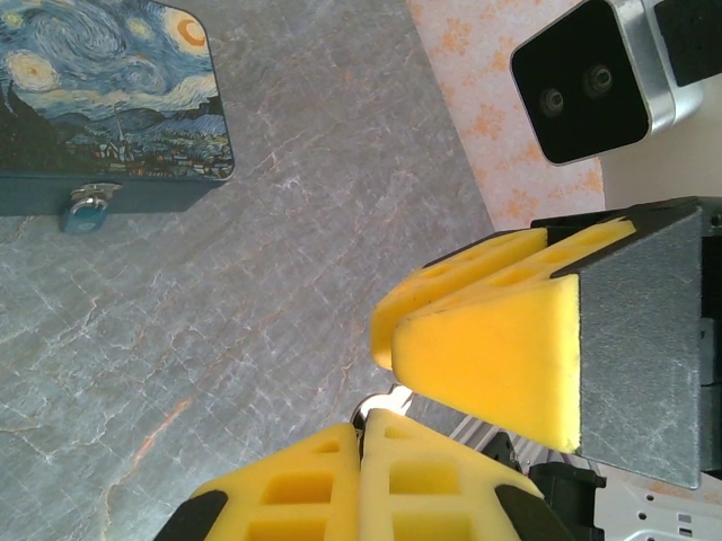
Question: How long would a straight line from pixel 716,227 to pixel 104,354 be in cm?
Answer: 32.8 cm

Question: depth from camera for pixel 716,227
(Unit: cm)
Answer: 10.0 cm

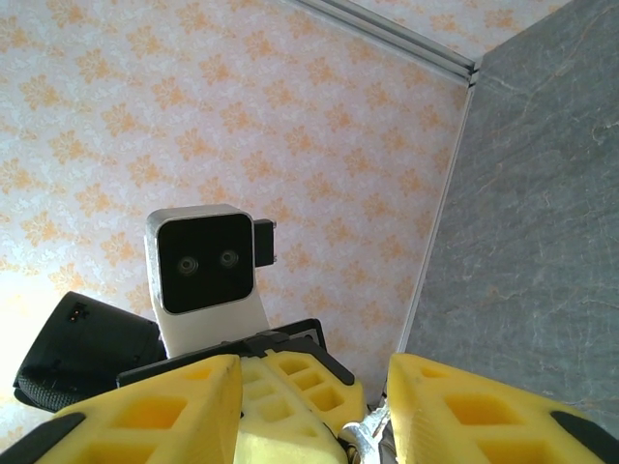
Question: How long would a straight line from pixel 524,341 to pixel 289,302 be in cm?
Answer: 41.0 cm

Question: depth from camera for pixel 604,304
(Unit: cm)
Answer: 37.6 cm

